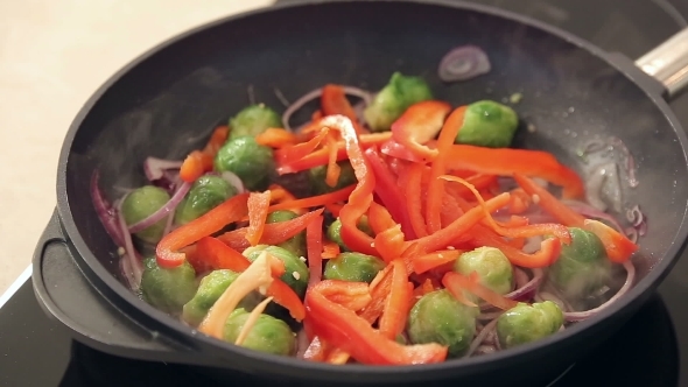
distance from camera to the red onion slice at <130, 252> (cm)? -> 49.5 cm
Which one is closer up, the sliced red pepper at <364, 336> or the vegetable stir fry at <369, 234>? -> The sliced red pepper
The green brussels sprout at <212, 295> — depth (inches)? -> 17.7 in
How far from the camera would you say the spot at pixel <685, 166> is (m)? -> 0.477 m
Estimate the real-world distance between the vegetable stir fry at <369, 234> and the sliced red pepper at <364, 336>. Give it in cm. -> 7.9 cm
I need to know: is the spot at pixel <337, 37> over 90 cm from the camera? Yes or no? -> No
